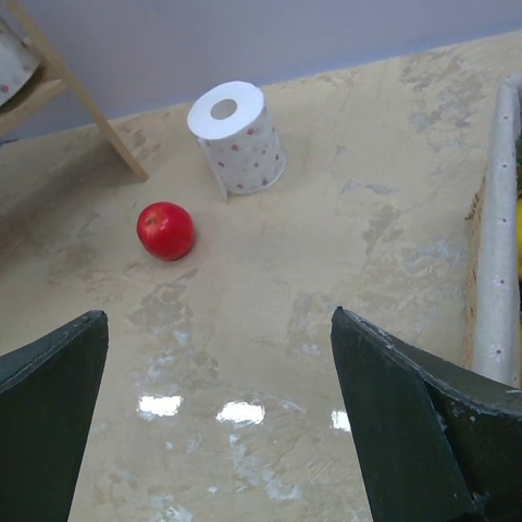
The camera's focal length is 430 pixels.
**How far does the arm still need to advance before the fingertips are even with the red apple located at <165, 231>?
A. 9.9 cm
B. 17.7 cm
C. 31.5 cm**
C.

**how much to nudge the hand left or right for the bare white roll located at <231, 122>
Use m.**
Right by 0.012 m

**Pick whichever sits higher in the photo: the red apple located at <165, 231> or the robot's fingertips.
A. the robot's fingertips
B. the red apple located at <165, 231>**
B.

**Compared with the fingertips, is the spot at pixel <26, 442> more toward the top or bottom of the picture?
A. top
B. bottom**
B.

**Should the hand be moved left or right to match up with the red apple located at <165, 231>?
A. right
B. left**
B.

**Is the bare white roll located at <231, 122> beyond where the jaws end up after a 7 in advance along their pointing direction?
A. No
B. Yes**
B.

